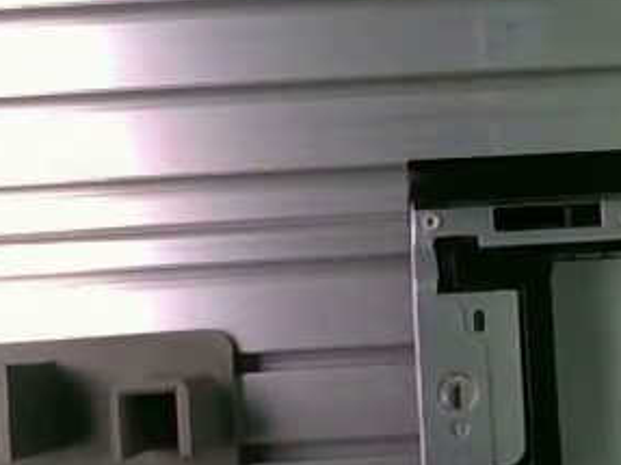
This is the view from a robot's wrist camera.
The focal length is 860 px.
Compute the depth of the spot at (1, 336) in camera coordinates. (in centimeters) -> 39.4 cm
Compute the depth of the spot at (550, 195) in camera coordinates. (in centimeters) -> 20.8 cm
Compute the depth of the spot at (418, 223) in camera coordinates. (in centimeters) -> 21.2 cm
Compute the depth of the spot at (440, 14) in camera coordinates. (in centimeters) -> 38.7 cm
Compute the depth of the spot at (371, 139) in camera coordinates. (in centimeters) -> 38.4 cm
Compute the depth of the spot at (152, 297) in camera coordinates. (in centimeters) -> 38.7 cm
